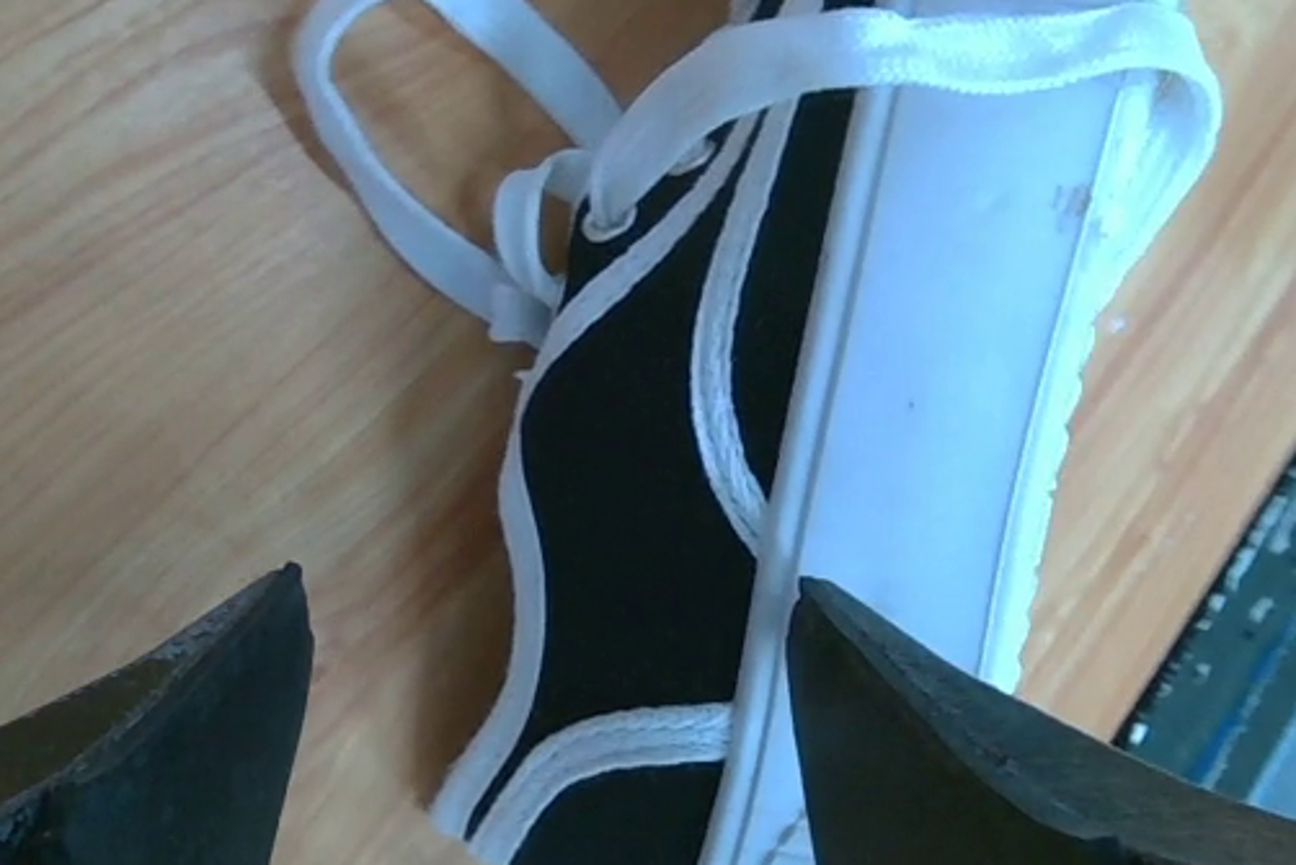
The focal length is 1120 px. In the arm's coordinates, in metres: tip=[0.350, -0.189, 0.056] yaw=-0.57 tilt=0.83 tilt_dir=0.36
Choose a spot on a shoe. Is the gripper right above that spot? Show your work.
Shoe: at (876, 197)
Where the gripper would land: (389, 506)
Offset right in the image ≈ 0.035 m
Offset up in the image ≈ 0.052 m
Image right, in the arm's axes = (cos(yaw), sin(yaw)) = (cos(-0.57), sin(-0.57)) = (0.842, -0.540)
Image up, in the arm's axes = (-sin(yaw), cos(yaw)) = (0.540, 0.842)
Move = offset right * image right + offset up * image up = 0.035 * (0.842, -0.540) + 0.052 * (0.540, 0.842) = (0.058, 0.025) m
Goal = tip + move = (0.350, -0.189) + (0.058, 0.025) = (0.408, -0.164) m
Distance to move = sqrt(0.058^2 + 0.025^2) = 0.063 m
Lined up (within 0.02 m)? 0.063 >= 0.02, so no
